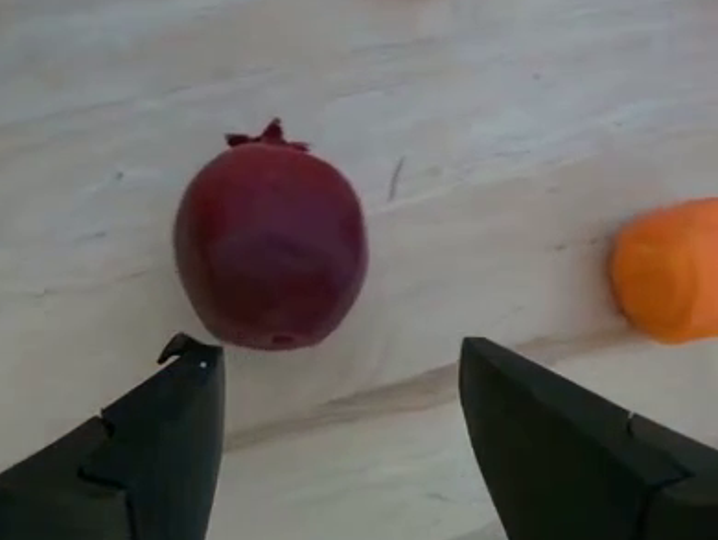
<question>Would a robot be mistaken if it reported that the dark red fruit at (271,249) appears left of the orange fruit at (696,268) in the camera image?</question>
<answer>no</answer>
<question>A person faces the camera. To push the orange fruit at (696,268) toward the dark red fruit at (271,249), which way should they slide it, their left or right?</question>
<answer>right</answer>
